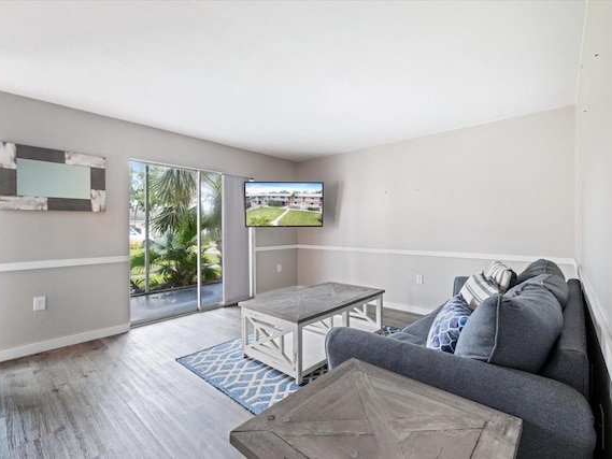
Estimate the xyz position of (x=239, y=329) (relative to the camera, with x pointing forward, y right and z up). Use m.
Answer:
(3.51, -0.77, -1.16)

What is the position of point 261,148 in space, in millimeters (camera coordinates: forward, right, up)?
(4687, -678, 1250)

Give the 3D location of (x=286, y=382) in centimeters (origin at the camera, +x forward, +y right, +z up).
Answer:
(231, -15, -117)

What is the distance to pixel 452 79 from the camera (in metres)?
2.41

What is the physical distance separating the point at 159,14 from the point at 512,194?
354 centimetres

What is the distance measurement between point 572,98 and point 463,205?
1398 millimetres

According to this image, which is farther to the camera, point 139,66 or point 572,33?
point 139,66

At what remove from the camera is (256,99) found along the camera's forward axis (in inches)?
113

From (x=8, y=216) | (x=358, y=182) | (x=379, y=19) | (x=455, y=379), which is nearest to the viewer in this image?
(x=455, y=379)

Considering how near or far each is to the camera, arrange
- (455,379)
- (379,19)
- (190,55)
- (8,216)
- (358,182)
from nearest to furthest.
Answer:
(455,379) → (379,19) → (190,55) → (8,216) → (358,182)

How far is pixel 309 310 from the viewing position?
97.8 inches

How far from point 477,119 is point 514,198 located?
0.97 m

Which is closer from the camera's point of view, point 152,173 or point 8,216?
point 8,216

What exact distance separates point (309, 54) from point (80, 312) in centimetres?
335

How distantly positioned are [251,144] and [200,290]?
2222 mm

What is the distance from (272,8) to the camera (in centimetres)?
167

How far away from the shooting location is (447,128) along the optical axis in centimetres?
361

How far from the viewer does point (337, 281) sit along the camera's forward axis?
4.90 m

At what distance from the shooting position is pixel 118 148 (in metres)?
3.47

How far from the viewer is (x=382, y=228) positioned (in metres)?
4.33

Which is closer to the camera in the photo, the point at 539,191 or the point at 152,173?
the point at 539,191

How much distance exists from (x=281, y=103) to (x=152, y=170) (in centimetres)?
264

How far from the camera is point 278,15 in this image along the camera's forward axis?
1733 mm
